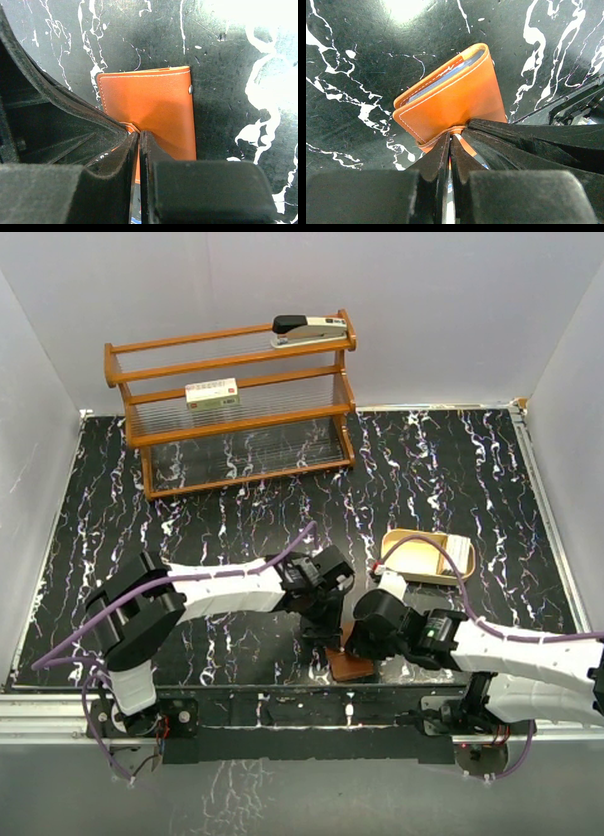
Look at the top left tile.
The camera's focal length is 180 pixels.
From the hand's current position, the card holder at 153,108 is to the right.
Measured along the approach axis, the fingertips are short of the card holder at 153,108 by 10 mm.
